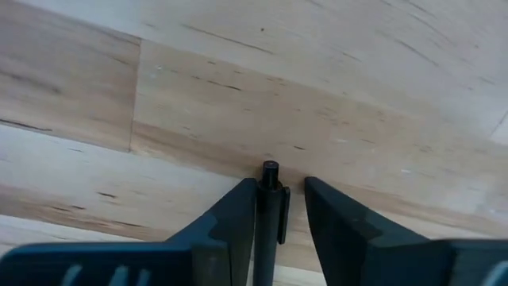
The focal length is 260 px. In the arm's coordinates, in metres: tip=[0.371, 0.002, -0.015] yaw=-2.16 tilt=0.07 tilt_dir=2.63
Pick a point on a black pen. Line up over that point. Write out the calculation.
Black pen: at (268, 214)
Going straight down, the gripper lands at: (283, 186)
Error right in the picture ~ -0.006 m
Error up in the picture ~ -0.003 m
Picture right, in the arm's axes = (cos(yaw), sin(yaw)) = (cos(-2.16), sin(-2.16)) = (-0.556, -0.831)
Picture up, in the arm's axes = (-sin(yaw), cos(yaw)) = (0.831, -0.556)
Move = error right * picture right + error up * picture up = -0.006 * (-0.556, -0.831) + (-0.003) * (0.831, -0.556) = (0.001, 0.007) m
Target = tip + move = (0.371, 0.002) + (0.001, 0.007) = (0.372, 0.009) m
Length of the move = sqrt(0.001**2 + 0.007**2) = 0.007 m
Already lined up (within 0.02 m)? 0.007 < 0.02, so yes
